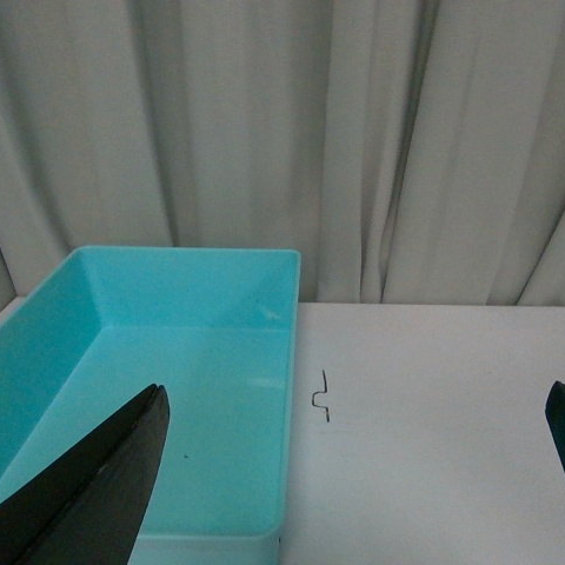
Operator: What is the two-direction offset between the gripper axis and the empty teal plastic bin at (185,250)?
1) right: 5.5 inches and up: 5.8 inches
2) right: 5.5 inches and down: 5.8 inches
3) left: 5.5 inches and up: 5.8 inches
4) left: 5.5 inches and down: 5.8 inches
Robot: 4
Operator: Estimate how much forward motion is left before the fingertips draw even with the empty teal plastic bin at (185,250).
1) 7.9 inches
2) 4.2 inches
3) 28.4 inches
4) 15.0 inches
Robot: 4
